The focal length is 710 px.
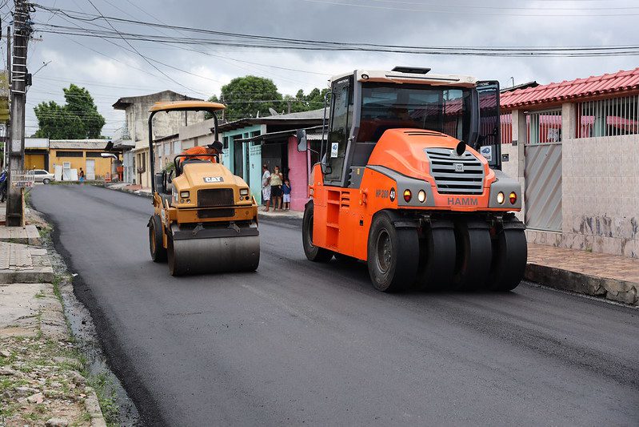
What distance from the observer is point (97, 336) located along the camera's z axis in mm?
7801

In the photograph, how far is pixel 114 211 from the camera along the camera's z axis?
29188 mm

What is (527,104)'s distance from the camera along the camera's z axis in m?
15.5

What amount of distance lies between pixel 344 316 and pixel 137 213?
2053 centimetres

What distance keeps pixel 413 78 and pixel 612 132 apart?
193 inches

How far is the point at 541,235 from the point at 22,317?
10.8m

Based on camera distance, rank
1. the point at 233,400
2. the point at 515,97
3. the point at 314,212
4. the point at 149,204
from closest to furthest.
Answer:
1. the point at 233,400
2. the point at 314,212
3. the point at 515,97
4. the point at 149,204

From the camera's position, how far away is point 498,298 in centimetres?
976

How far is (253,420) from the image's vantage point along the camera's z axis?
510 centimetres

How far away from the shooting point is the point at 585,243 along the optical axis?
14.0 metres

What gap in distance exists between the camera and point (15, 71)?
722 inches

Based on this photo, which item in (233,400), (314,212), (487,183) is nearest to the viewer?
(233,400)

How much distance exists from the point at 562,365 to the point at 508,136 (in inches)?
428

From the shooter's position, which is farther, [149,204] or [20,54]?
[149,204]

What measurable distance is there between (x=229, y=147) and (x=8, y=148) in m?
22.2

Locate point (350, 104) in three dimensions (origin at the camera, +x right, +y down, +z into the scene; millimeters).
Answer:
(491, -1711, 11195)

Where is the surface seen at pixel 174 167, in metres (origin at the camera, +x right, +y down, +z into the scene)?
(-2.62, -0.84, 12.86)

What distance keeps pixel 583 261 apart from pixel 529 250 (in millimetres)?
1912

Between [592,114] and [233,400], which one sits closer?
[233,400]

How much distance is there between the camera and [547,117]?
15.5 meters

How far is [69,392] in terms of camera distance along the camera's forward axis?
217 inches

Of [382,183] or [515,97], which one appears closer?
[382,183]

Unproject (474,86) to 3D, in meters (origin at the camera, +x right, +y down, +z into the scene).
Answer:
(2.54, -2.08, 11.63)
